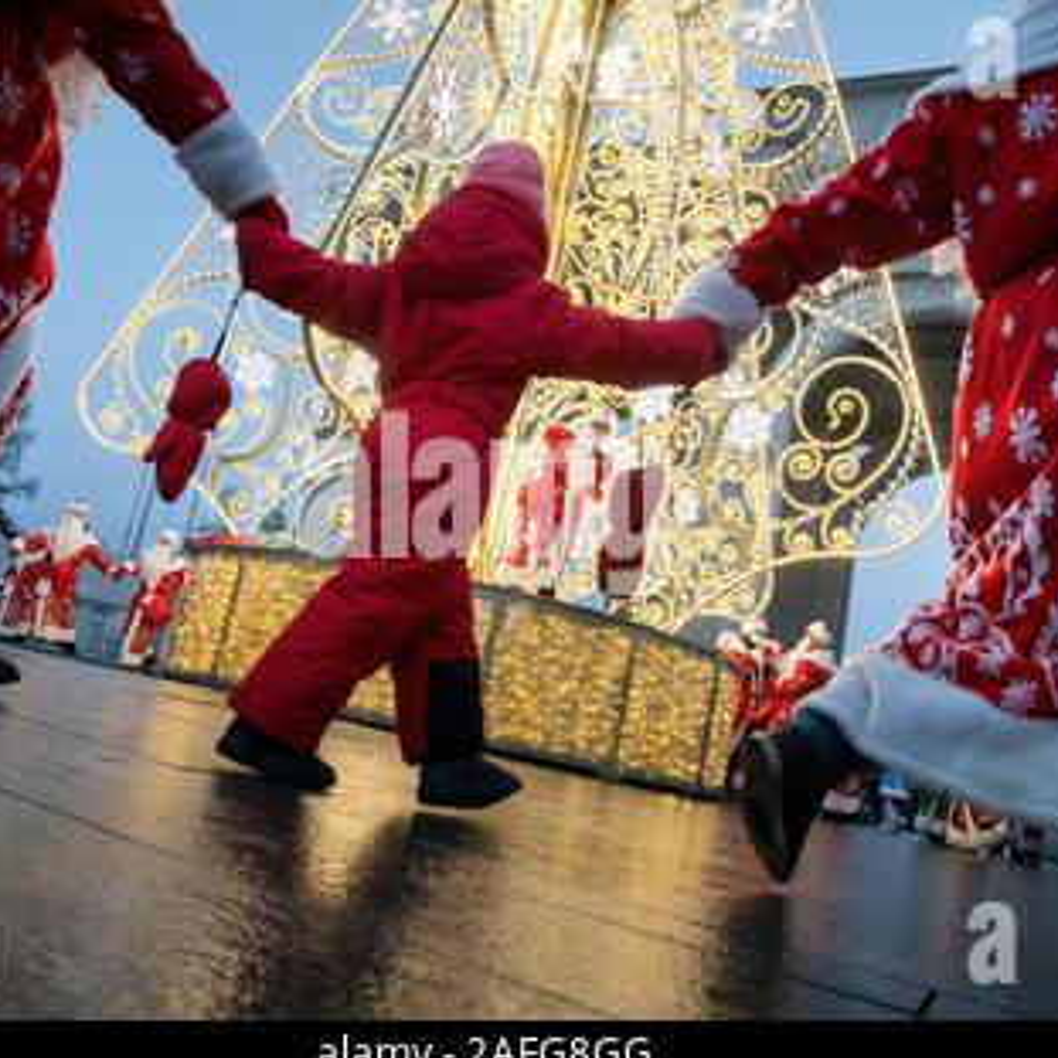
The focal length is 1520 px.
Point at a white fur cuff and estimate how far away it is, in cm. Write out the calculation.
Position in the image: (229, 164)
Edges: (202, 130), (256, 202)
Apparent span = √((256 - 202)² + (202 - 130)²) = 90 px
Real span ≈ 12.5 cm
Distance from the camera = focal length × real span / apparent span = 1520 × 12.5 / 90 = 211.1 cm
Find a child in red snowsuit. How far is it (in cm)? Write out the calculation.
Position in the image: (433, 389)
Edges: (331, 784), (522, 151)
Apparent span = √((522 - 331)² + (784 - 151)²) = 661 px
Real span ≈ 94.4 cm
Distance from the camera = focal length × real span / apparent span = 1520 × 94.4 / 661 = 217.1 cm
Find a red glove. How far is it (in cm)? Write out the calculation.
Position in the image: (188, 426)
Edges: (161, 494), (212, 362)
Apparent span = √((212 - 161)² + (494 - 362)²) = 142 px
Real span ≈ 20.0 cm
Distance from the camera = focal length × real span / apparent span = 1520 × 20.0 / 142 = 214.1 cm
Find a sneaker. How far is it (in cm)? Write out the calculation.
Position in the image: (277, 760)
Edges: (222, 736), (335, 784)
Apparent span = √((335 - 222)² + (784 - 736)²) = 123 px
Real span ≈ 16.0 cm
Distance from the camera = focal length × real span / apparent span = 1520 × 16.0 / 123 = 197.7 cm
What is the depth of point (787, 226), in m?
2.015
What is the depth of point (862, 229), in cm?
195.6
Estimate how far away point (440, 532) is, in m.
2.129
